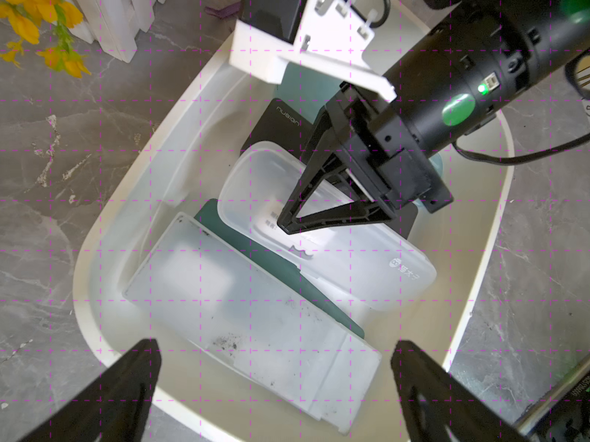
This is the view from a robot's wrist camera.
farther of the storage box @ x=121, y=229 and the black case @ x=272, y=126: the black case
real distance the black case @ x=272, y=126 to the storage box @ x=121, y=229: 15.6 cm
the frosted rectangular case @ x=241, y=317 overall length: 21.0 cm
